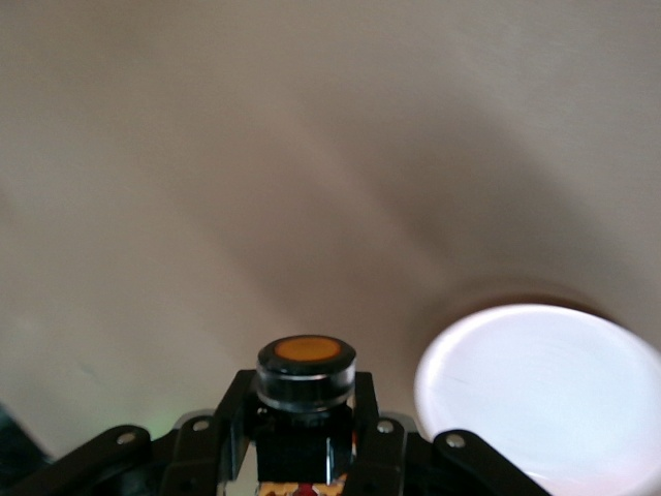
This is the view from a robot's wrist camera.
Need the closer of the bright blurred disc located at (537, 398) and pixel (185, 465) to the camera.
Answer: pixel (185, 465)
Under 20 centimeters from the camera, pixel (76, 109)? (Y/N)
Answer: N.
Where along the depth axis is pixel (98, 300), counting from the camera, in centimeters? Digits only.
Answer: 50
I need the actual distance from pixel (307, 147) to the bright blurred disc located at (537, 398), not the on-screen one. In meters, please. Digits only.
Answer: 0.28
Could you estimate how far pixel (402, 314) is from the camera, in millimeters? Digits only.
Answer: 353
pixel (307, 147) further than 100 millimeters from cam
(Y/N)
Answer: Y.
